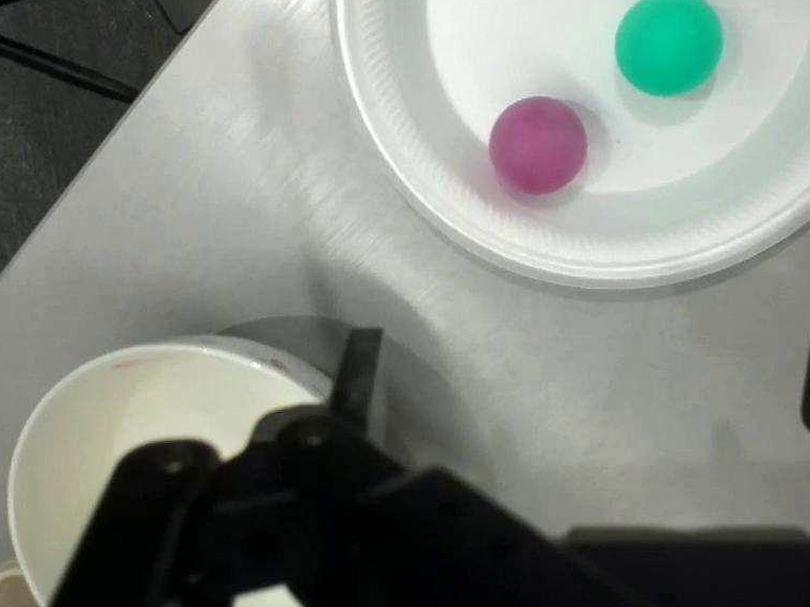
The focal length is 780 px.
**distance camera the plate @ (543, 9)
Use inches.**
About 12.8 inches.

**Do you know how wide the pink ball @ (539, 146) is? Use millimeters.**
I'd say 40 millimeters.

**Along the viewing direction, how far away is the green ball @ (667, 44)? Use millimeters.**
Roughly 291 millimeters from the viewpoint.

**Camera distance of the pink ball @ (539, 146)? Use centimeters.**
Close to 31.0 centimeters.

